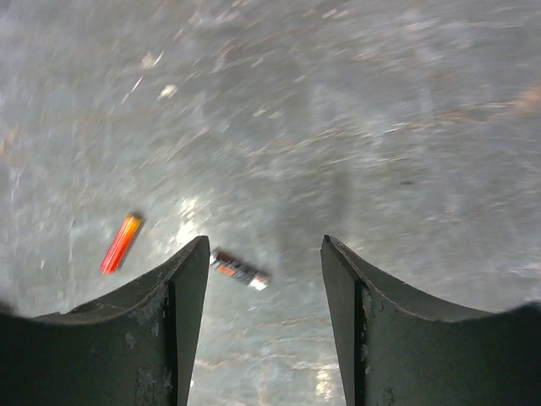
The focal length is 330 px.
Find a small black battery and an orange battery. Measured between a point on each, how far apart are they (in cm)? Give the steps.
Small black battery: pixel (222, 261), depth ≈ 22.4 cm
Orange battery: pixel (124, 237), depth ≈ 22.3 cm
Offset across the image ≈ 6.8 cm
Depth offset = 22.4 − 22.3 = 0.1 cm
Total distance = √(offset across the image² + depth offset²) = √(6.8² + 0.1²) = 6.8 cm
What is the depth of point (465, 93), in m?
0.205
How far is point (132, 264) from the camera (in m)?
0.232
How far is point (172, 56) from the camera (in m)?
0.223
